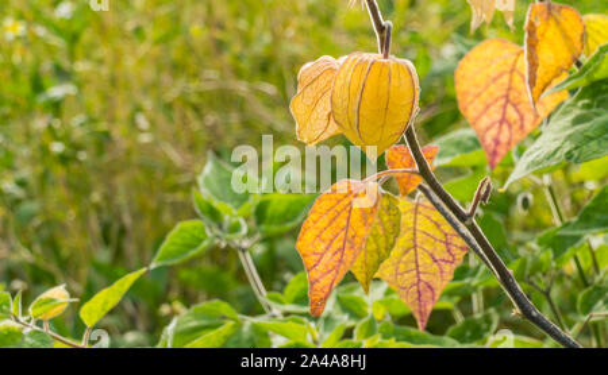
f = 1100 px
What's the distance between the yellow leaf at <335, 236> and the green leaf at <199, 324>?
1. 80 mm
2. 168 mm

2. 168 mm

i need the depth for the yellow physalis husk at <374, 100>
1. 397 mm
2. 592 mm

1. 397 mm

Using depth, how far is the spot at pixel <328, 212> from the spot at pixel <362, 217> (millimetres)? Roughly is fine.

13 mm

